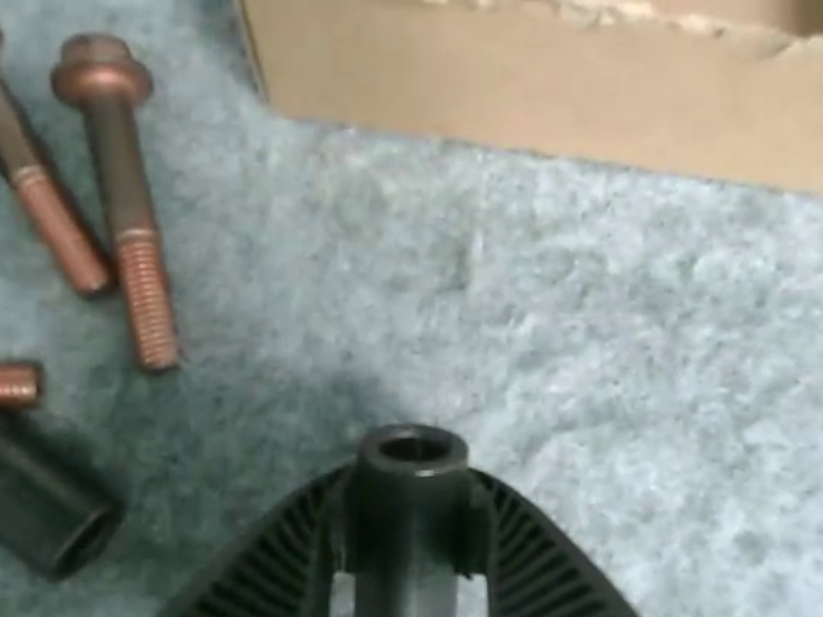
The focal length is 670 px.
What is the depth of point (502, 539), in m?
0.105
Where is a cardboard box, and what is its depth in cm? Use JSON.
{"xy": [775, 93], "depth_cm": 12.8}
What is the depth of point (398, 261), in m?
0.150
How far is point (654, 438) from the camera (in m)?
0.145
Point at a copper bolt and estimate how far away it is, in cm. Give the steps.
Pixel: (99, 78)
Edge pixels: (86, 34), (172, 304)
Apparent size = √((172 − 86)² + (304 − 34)²) = 283 px
Physical size ≈ 6.0 cm
Depth = focal length × physical size / apparent size = 670 × 6.0 / 283 = 14.2 cm
